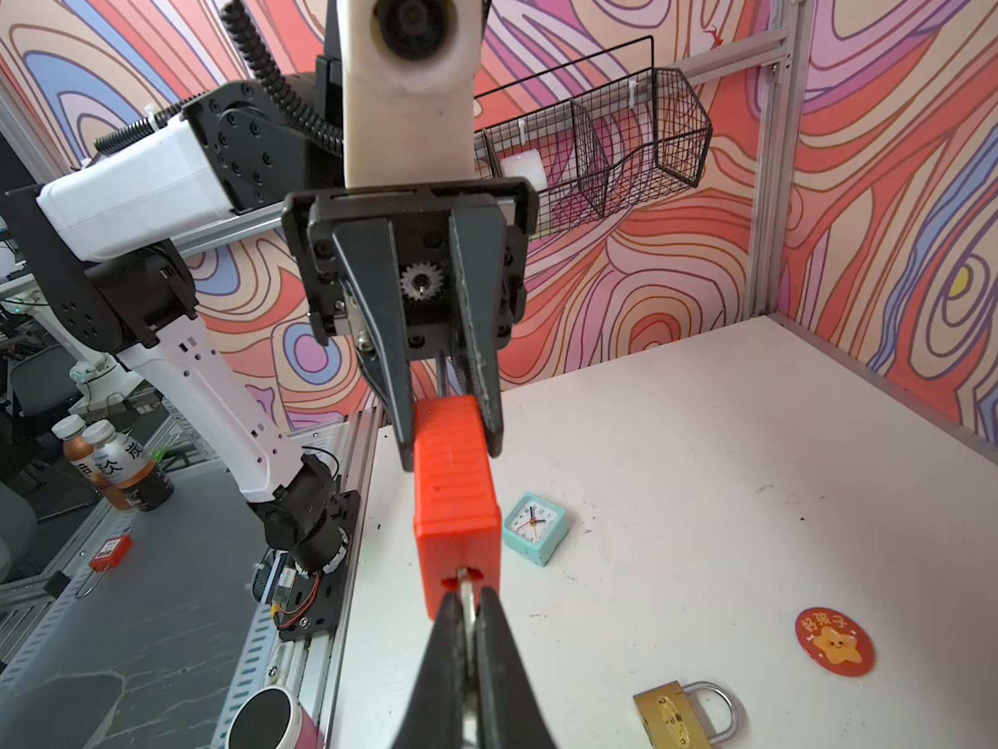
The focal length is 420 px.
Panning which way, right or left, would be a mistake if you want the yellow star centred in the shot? Left
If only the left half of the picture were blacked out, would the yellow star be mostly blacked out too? No
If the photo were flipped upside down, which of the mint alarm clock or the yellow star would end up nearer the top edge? The yellow star
